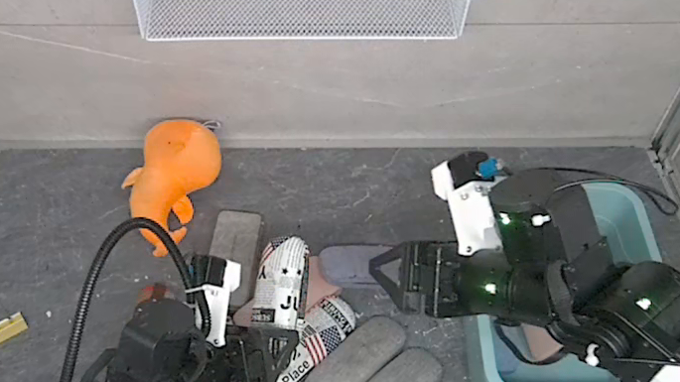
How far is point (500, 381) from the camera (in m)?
0.770
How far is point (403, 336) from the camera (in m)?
0.972
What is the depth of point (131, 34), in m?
0.953
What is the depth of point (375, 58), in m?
1.132
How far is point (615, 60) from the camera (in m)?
1.146
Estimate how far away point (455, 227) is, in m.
0.641
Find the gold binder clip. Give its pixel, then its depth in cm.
(3, 330), 98.8 cm
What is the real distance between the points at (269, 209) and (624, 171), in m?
0.603
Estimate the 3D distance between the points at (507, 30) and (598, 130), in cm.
30.2
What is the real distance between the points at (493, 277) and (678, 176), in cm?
84.5
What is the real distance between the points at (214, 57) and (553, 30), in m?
0.522
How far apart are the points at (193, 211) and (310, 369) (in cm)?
33.4
